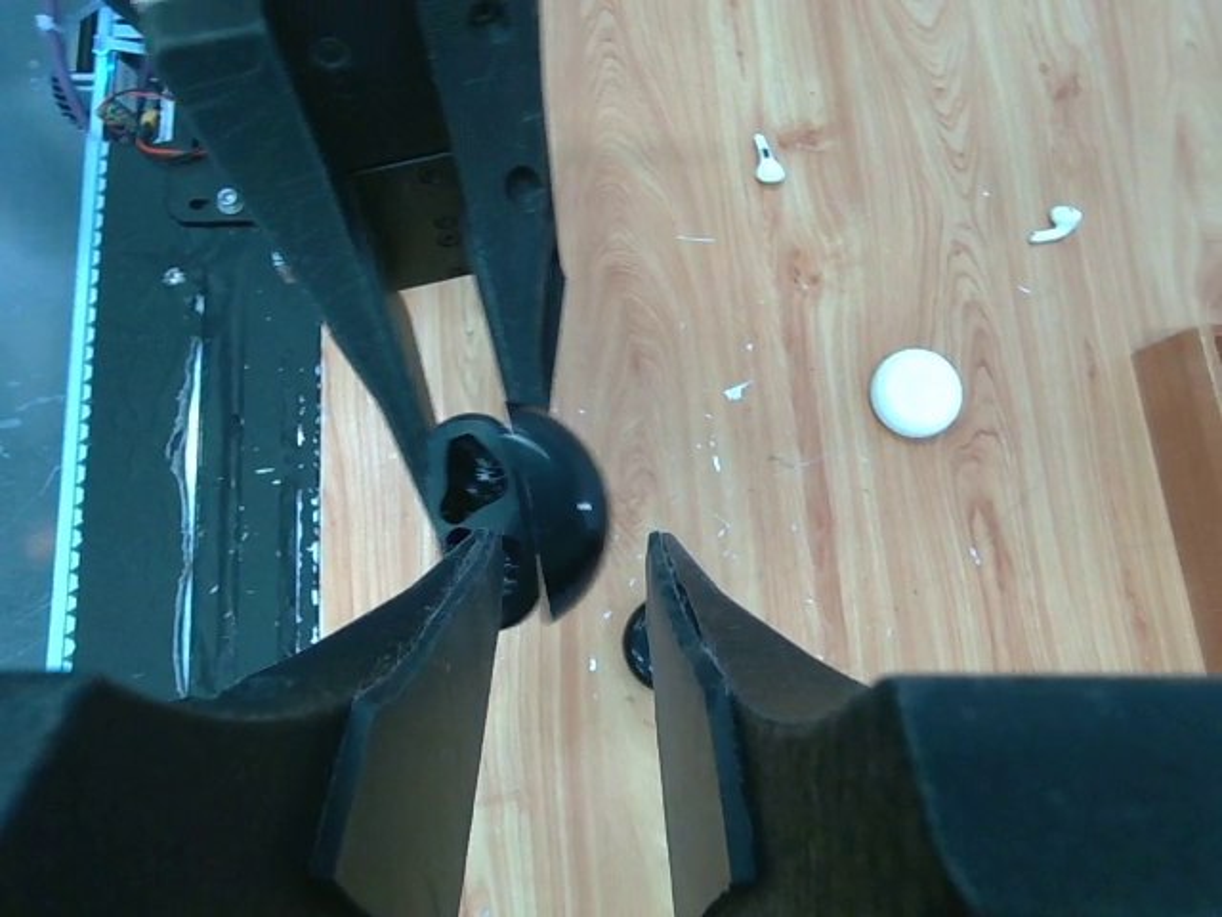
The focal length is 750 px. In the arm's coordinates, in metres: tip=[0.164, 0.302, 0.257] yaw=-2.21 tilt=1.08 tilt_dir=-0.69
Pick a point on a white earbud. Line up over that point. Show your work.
White earbud: pixel (1066, 218)
Going straight down, the gripper lands at: (573, 551)
Offset right in the picture ≈ 0.311 m
Offset up in the picture ≈ 0.222 m
Picture right, in the arm's axes = (cos(yaw), sin(yaw)) = (cos(-2.21), sin(-2.21)) = (-0.597, -0.803)
Picture up, in the arm's axes = (-sin(yaw), cos(yaw)) = (0.803, -0.597)
Move = offset right × picture right + offset up × picture up = 0.311 × (-0.597, -0.803) + 0.222 × (0.803, -0.597) = (-0.007, -0.382) m
Goal = tip + move = (0.164, 0.302) + (-0.007, -0.382) = (0.157, -0.080) m
Distance to move = √((-0.007)² + (-0.382)²) = 0.382 m
Lined up before moving (within 0.02 m)? 0.382 ≥ 0.02, so no
